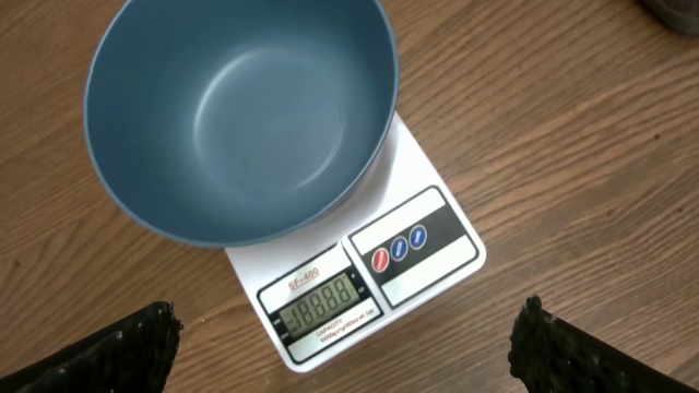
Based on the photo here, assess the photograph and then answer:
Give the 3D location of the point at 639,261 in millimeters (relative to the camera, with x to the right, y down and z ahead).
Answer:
(187, 42, 227)

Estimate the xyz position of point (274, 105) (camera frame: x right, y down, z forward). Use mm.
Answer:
(-52, -62, 241)

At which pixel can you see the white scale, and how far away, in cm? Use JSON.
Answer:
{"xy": [426, 240], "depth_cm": 23.1}

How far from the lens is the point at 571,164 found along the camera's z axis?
0.245 m

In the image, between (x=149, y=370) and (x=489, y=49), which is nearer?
(x=149, y=370)

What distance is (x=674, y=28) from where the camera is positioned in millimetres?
252

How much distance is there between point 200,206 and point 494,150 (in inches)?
7.97

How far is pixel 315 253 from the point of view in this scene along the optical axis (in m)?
0.236

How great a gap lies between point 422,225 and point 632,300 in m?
0.142

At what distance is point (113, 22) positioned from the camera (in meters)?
0.195

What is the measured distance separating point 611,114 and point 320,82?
20.5 centimetres

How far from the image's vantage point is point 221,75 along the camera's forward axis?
0.247m

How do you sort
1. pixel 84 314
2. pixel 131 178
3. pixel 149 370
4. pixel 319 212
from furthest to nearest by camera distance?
pixel 84 314 > pixel 131 178 > pixel 319 212 > pixel 149 370

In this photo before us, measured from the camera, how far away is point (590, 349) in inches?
2.68

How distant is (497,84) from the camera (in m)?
0.263

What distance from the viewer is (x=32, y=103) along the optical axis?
323 millimetres

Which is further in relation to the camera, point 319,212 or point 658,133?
point 658,133

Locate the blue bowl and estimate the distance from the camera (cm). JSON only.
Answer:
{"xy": [241, 109], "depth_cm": 24.3}

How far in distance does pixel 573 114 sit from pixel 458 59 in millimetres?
92
